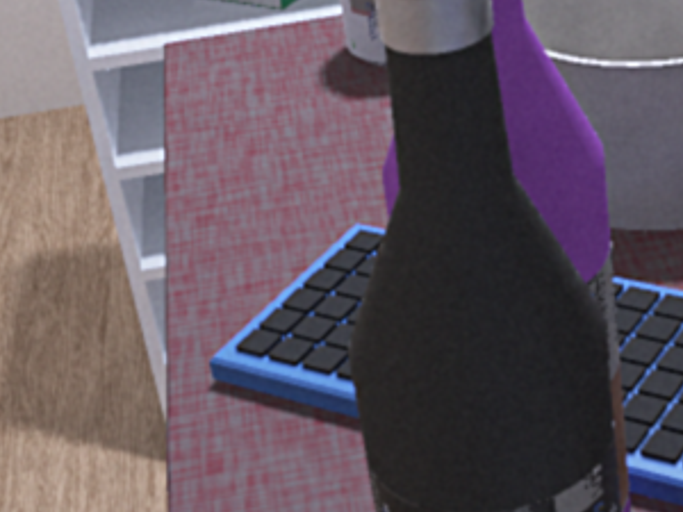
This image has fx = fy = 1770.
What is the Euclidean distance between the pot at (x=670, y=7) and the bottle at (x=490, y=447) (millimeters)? 571
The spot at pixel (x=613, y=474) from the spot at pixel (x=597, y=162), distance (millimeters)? 114
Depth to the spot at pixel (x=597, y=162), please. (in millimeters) 587
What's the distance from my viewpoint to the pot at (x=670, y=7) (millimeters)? 1006
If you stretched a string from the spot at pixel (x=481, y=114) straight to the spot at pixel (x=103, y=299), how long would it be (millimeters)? 2291
